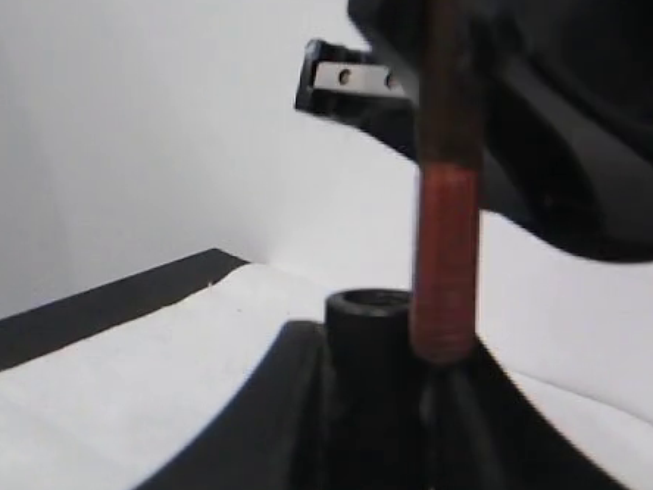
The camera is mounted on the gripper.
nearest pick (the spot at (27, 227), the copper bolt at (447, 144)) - the copper bolt at (447, 144)
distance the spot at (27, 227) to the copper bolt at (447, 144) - 108 cm
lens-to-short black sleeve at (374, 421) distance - 11 cm
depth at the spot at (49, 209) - 104 cm
